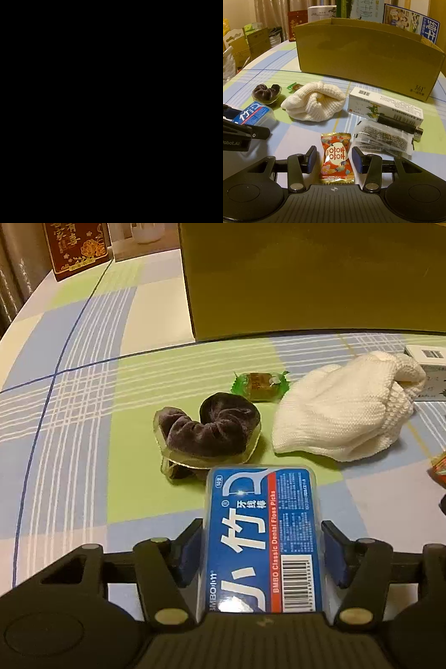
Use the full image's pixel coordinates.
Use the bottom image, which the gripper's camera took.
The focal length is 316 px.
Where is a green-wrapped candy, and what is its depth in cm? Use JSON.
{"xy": [260, 386], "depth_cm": 22.5}
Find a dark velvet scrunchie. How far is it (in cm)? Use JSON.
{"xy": [209, 433], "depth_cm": 16.2}
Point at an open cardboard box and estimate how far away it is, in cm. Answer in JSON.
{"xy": [336, 279], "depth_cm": 24.4}
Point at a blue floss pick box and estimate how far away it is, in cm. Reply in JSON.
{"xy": [263, 537], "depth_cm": 13.0}
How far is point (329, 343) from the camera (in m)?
0.285
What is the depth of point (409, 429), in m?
0.217
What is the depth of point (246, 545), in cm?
12.7
